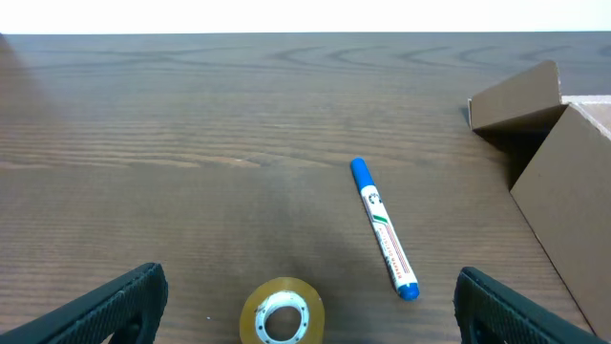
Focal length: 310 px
> Advance the TCP 0.18 m along its approach direction: would it remain short of the box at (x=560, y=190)? Answer yes or no.
no
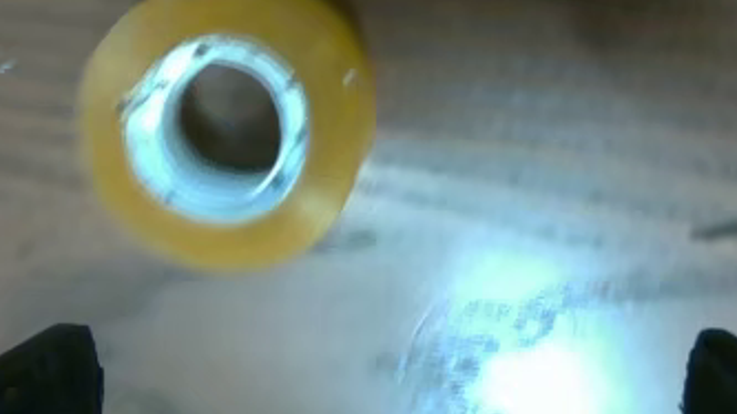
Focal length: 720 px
> Advance the TCP 0.1 m along its approach direction: would it remain short of the yellow tape roll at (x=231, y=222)? Answer yes or no.
no
